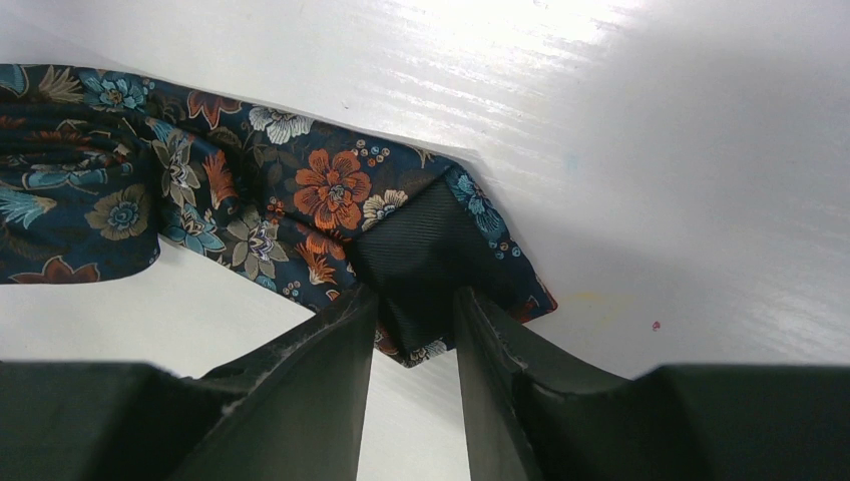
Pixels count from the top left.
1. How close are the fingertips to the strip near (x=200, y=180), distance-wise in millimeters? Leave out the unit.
94
